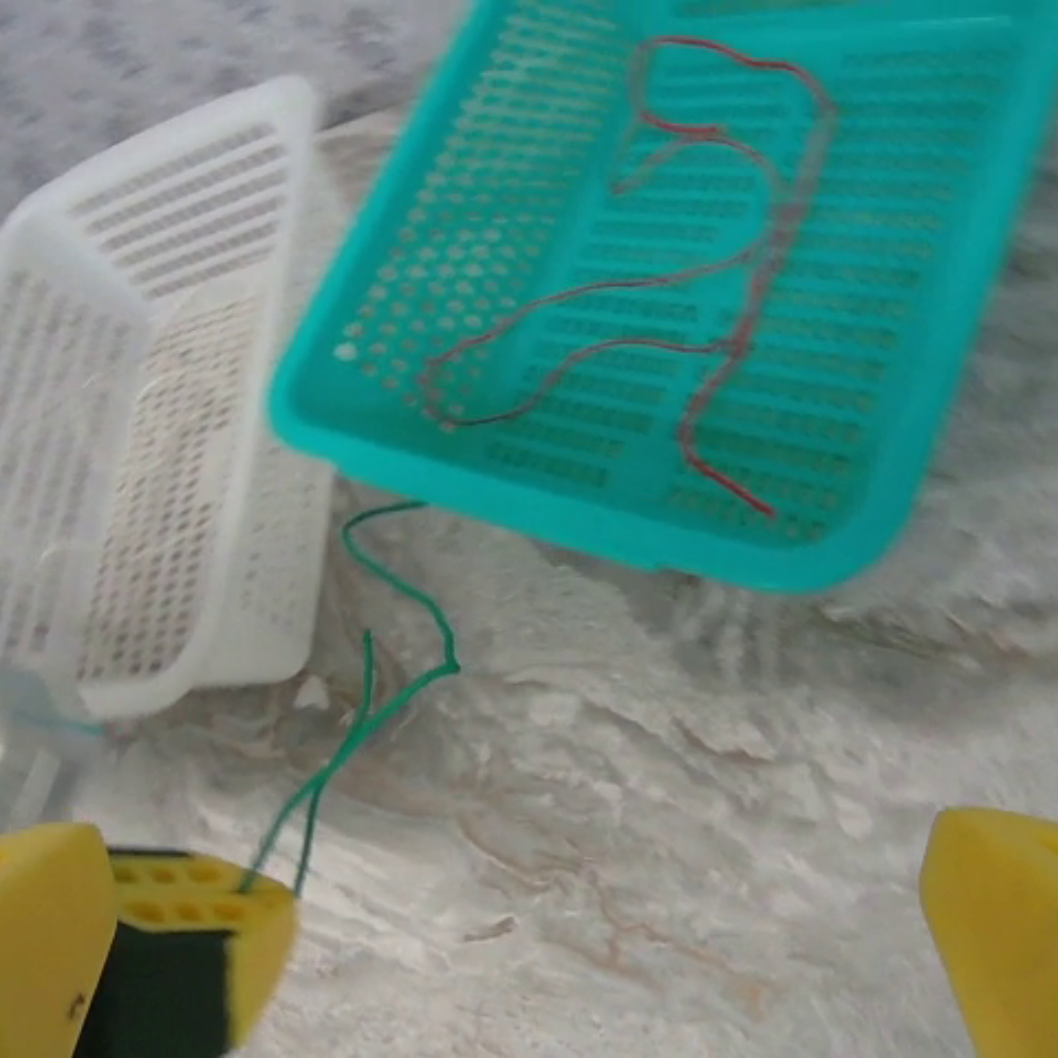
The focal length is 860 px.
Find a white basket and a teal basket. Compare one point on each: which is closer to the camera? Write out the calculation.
White basket: at (104, 523), depth ≈ 54.9 cm
Teal basket: at (492, 210), depth ≈ 42.9 cm
Compare the depths: 42.9 < 54.9
Closer to the camera: teal basket
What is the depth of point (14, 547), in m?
0.512
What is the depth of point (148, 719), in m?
0.477
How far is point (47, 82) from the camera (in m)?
0.635
